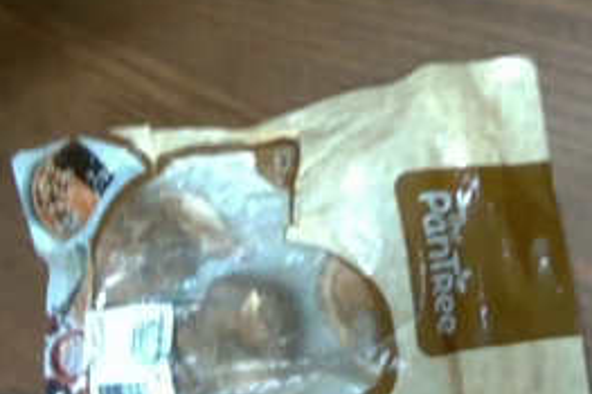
Depth to the white label at (131, 329), please. A rough figure will do. about 301 mm
At what distance from the camera does the brown label at (491, 280) appear? A rough figure will do. about 284 mm
Give me the width of the brown label at (491, 280), please. A rough figure will do. about 60 mm
